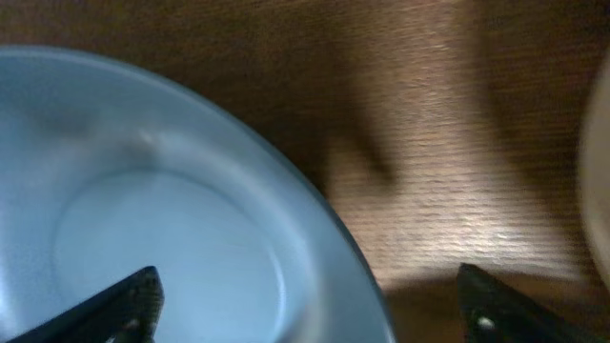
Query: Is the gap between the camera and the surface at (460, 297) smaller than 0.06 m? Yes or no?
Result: no
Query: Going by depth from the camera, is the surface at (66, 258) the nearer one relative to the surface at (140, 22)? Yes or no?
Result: no
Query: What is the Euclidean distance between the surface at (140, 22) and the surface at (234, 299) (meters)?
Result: 0.125
